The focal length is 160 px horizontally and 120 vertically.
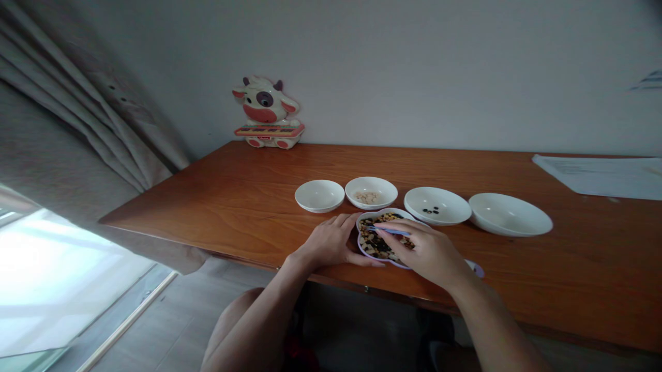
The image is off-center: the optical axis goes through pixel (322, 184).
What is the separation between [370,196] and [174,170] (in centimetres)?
72.7

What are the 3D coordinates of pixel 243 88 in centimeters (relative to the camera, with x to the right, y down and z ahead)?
(-27.1, -43.9, 55.2)

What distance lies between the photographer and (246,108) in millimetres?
608

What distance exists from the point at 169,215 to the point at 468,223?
739 millimetres

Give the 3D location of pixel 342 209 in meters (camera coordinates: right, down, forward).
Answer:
(0.049, 0.081, 0.401)

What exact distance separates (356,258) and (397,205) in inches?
8.17

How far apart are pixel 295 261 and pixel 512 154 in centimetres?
77.5

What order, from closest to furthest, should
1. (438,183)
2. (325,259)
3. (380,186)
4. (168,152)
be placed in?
(325,259) → (380,186) → (438,183) → (168,152)

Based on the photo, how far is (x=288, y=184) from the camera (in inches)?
19.85

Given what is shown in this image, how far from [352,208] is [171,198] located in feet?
1.850

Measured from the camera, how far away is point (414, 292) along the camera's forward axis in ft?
0.854

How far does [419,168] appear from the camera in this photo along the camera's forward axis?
507mm

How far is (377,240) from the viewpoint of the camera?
30.6 cm

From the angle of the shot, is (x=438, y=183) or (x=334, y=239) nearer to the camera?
(x=334, y=239)

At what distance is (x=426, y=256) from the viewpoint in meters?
0.214

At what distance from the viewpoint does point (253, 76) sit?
1.717ft

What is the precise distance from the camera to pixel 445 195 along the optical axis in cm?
35.9

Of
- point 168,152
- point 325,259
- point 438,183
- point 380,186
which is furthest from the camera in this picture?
point 168,152

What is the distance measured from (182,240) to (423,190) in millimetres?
582

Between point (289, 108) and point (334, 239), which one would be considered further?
point (289, 108)

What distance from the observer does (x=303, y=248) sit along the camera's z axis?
292 mm

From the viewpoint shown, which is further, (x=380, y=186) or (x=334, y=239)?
(x=380, y=186)

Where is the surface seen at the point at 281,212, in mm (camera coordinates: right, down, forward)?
(-106, 92, 415)
